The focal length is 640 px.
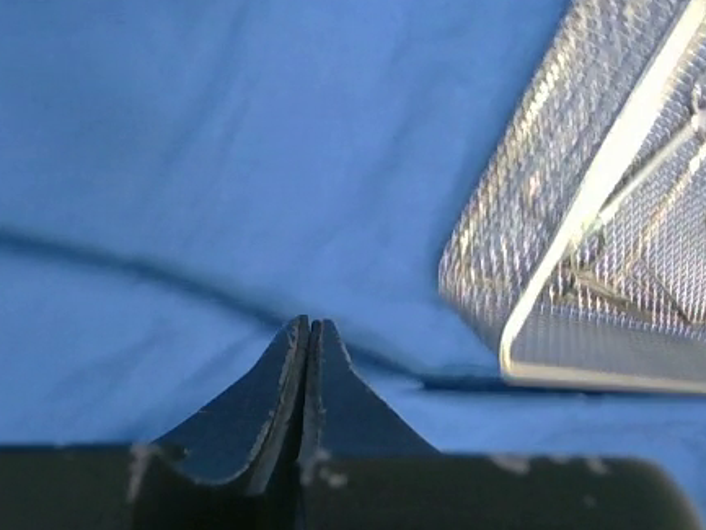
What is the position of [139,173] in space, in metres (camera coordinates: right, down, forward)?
(-0.083, -0.035, 0.246)

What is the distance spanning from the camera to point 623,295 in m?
0.44

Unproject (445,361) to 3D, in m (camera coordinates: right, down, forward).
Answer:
(0.057, 0.059, 0.394)

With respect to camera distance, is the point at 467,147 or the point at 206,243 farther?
the point at 467,147

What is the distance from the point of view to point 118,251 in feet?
0.84

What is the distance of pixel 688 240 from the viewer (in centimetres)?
44.3

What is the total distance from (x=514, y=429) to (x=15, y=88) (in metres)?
0.39

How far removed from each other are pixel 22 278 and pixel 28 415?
2.81 inches

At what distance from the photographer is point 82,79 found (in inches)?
8.61

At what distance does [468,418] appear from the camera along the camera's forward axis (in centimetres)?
43.3

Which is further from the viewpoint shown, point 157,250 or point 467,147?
point 467,147

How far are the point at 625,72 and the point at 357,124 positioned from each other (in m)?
0.11

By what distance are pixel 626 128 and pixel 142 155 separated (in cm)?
19.2

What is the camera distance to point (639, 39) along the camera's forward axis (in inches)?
10.12

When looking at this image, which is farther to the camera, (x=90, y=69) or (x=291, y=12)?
(x=291, y=12)

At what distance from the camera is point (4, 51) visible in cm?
20.4

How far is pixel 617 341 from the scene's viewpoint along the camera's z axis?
0.42 meters
